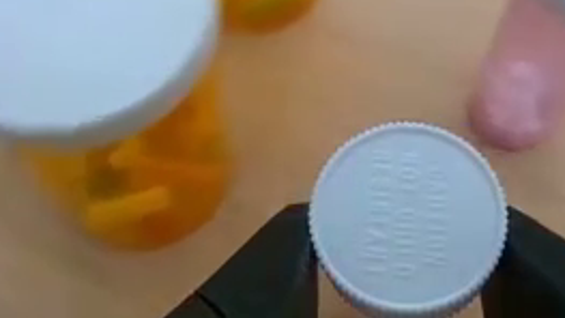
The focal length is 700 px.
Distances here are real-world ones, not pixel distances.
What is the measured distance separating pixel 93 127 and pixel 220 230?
0.218 feet

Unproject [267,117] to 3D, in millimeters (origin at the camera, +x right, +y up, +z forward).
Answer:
(-3, 11, 174)

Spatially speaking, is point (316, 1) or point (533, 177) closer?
point (533, 177)

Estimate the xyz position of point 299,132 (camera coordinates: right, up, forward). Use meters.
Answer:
(0.005, 0.007, 0.172)

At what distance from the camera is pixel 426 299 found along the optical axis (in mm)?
91

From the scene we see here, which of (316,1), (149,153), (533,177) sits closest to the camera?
(149,153)

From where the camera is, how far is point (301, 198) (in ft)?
0.541

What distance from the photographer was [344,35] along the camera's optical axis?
0.183 m

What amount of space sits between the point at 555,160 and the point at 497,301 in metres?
0.086

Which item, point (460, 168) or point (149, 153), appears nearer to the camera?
point (460, 168)

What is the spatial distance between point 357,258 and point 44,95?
0.161 ft

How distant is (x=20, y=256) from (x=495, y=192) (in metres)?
0.109

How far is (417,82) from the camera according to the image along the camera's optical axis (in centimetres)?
17.7

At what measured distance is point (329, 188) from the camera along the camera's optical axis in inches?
3.87

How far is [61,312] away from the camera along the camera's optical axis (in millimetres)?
155

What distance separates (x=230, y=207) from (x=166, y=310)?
0.027 m

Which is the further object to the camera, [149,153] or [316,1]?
[316,1]

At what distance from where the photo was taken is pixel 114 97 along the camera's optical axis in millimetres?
101

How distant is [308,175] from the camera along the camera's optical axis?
167 millimetres

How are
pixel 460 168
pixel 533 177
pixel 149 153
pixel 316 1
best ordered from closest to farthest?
pixel 460 168, pixel 149 153, pixel 533 177, pixel 316 1

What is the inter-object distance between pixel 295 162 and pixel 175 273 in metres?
0.038

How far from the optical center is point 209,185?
16.0cm

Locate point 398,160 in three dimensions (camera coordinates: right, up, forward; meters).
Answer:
(0.017, 0.000, 0.099)
